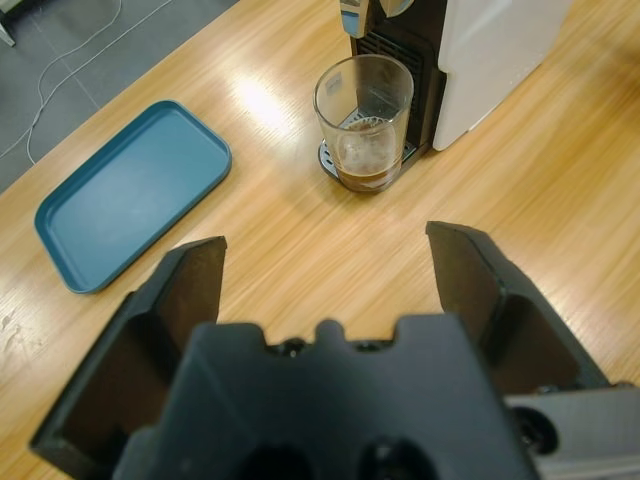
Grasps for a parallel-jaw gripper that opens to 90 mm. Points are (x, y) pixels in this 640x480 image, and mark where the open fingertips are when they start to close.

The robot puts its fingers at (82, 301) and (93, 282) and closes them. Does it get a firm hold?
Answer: Yes

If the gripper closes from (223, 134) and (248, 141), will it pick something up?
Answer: No

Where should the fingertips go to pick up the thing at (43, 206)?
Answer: [[177, 203], [201, 214]]

